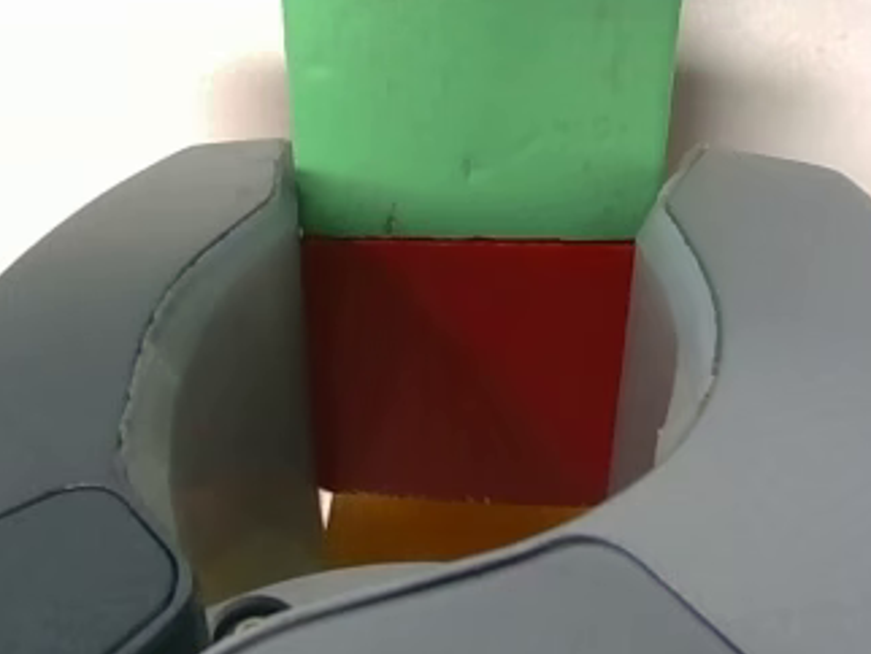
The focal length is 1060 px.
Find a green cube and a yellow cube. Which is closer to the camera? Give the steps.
Green cube: pixel (485, 14), depth ~ 10.1 cm
Yellow cube: pixel (442, 525), depth ~ 13.0 cm
Depths: 10.1 < 13.0
Closer to the camera: green cube
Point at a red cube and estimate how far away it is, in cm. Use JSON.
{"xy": [463, 371], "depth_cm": 11.9}
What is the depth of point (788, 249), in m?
0.089
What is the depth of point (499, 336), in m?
0.116
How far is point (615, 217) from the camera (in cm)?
10.7
